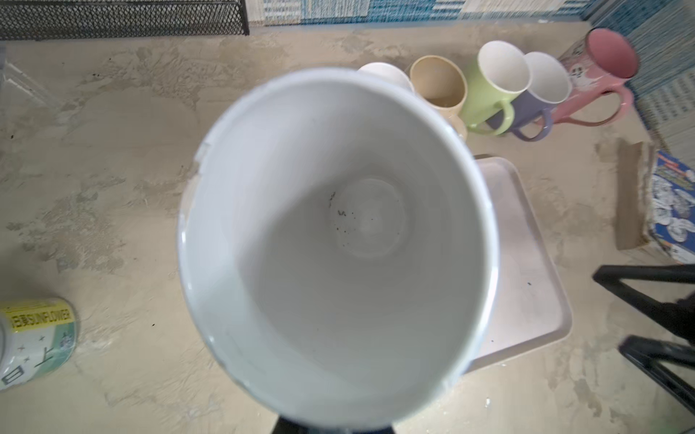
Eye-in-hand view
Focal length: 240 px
Question: I need to know which of pixel (221,401) and pixel (449,76) is farther from the camera.
Answer: pixel (449,76)

Question: What depth would a depth sensor at the camera report for pixel (502,372)? Answer in inches.
Answer: 13.2

Question: How far is pixel (256,13) from me, looking through this camera? Answer in inches.
Answer: 15.3

